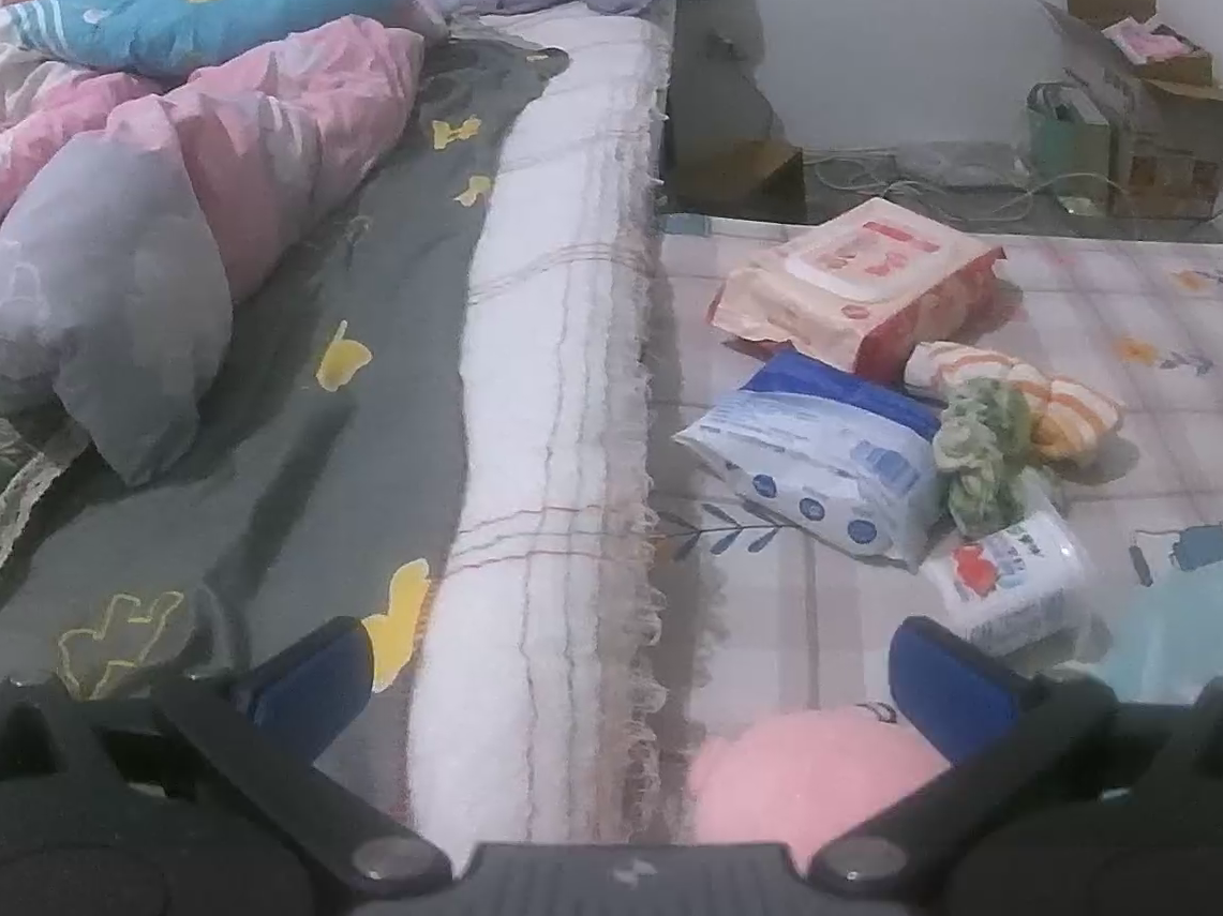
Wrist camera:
[request] Relative to the camera, where is the pink plush toy? Axes are x right, y down, z forward; units are inches.
[reply] (1.9, 4.0, 8.7)
